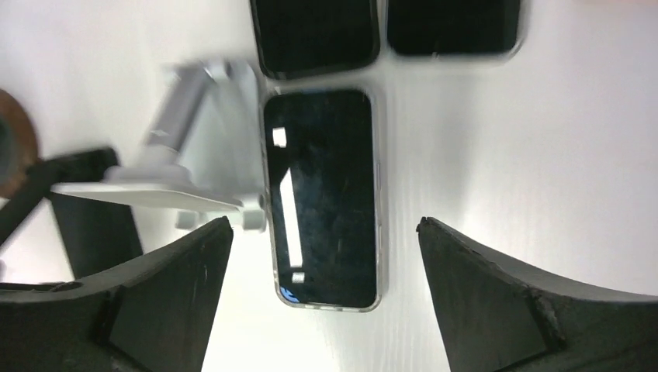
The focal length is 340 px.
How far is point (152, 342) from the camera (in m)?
0.083
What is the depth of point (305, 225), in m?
0.228
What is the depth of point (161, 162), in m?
0.167
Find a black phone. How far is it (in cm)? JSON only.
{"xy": [434, 27], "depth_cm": 18.7}
